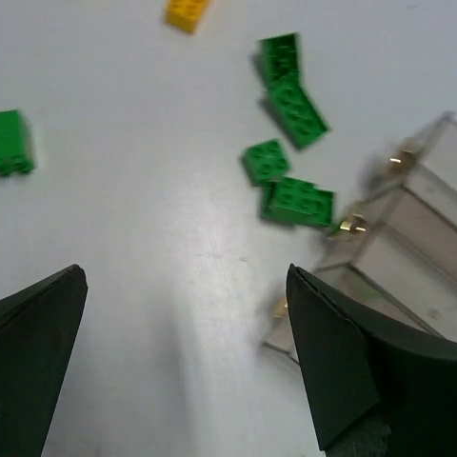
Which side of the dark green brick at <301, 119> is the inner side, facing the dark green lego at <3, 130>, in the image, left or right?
Left
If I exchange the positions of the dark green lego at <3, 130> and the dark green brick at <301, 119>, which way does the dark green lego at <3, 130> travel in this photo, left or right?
Right
